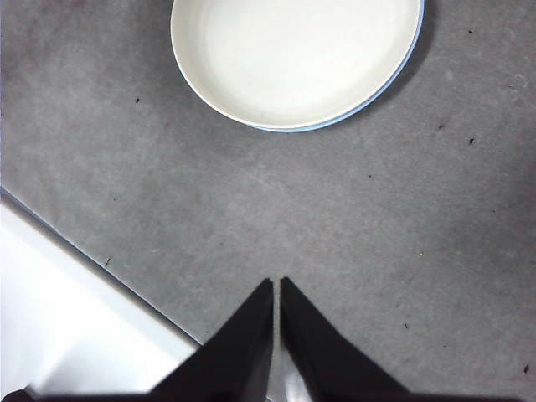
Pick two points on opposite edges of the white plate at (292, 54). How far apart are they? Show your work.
Physical size ~ 18.9 cm
Edge pixels: (178, 66), (404, 66)
Size in pixels = 404 - 178 = 226 px
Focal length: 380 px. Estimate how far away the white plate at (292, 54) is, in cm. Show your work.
Depth = focal length * physical size / size in pixels = 380 * 18.9 / 226 = 31.8 cm
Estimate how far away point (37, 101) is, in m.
0.406
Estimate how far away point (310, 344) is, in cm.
8.1
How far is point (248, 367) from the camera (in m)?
0.076
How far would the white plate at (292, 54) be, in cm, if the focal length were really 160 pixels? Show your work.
Depth = focal length * physical size / size in pixels = 160 * 18.9 / 226 = 13.4 cm
